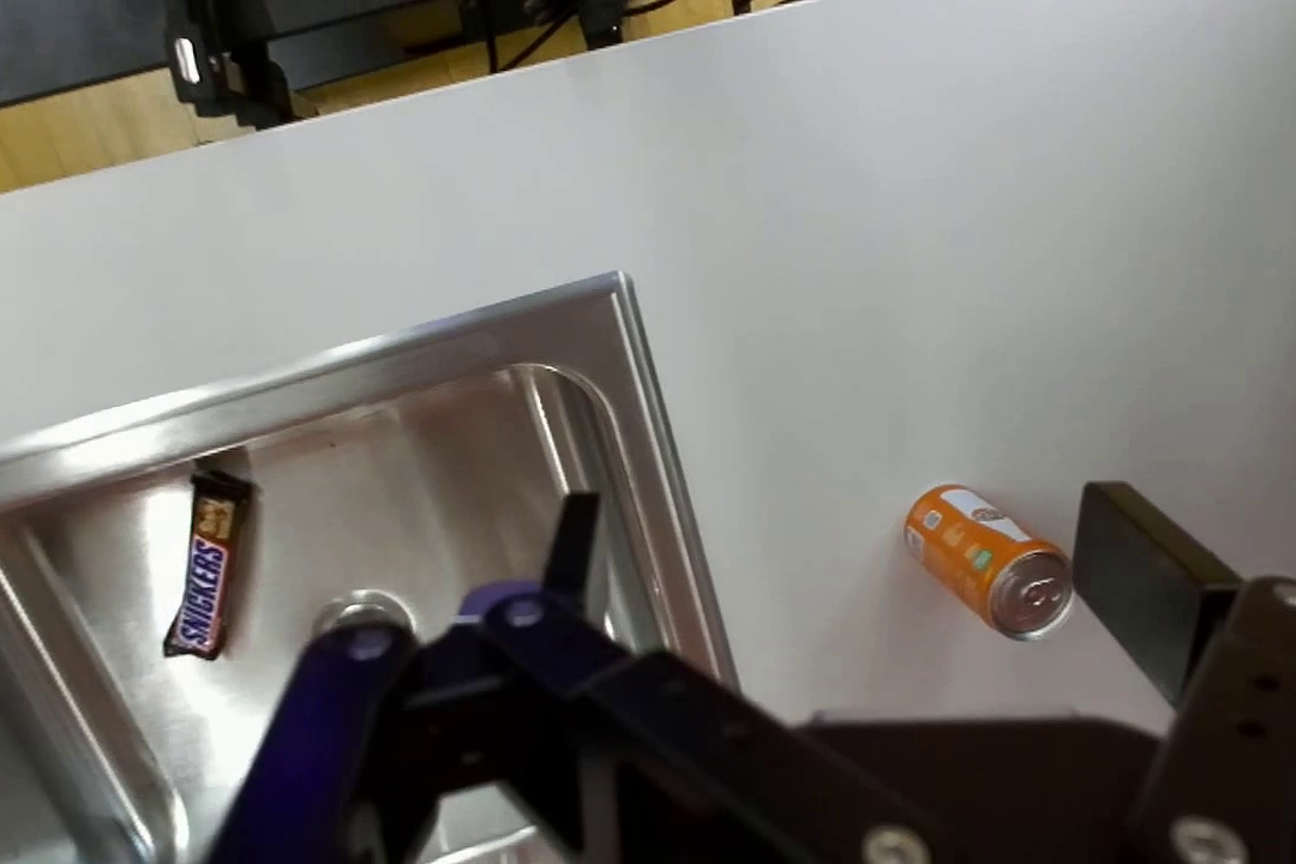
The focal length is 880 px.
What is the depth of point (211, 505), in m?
0.56
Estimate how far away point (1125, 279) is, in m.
0.55
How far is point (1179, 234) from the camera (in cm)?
54.6
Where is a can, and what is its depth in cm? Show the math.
Position in the image: (979, 551)
Opposite edges: (909, 511), (1066, 615)
Span in pixels = √((1066 − 909)² + (615 − 511)²) = 188 px
True span ≈ 10.8 cm
Distance = focal length × true span ÷ span in pixels = 880 × 10.8 ÷ 188 = 50.6 cm
